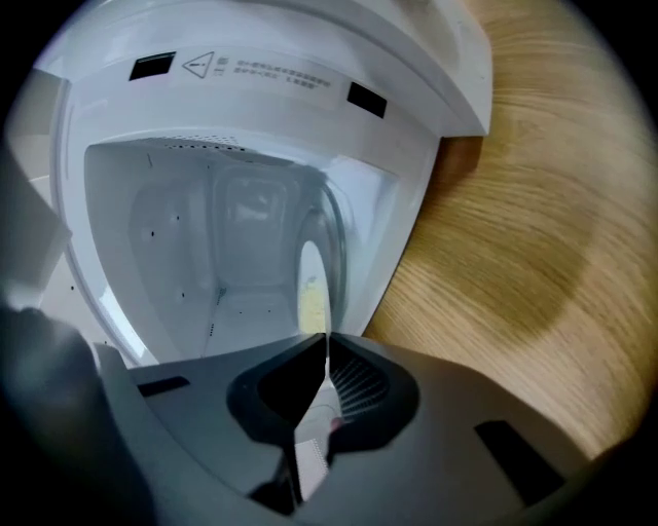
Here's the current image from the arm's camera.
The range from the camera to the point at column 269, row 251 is 0.348 metres.
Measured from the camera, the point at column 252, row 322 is 0.295 metres away.
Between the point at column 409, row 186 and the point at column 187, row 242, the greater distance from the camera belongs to the point at column 187, row 242.
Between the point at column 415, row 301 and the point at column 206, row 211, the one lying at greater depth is the point at column 206, row 211.
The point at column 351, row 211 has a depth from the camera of 0.128 metres.
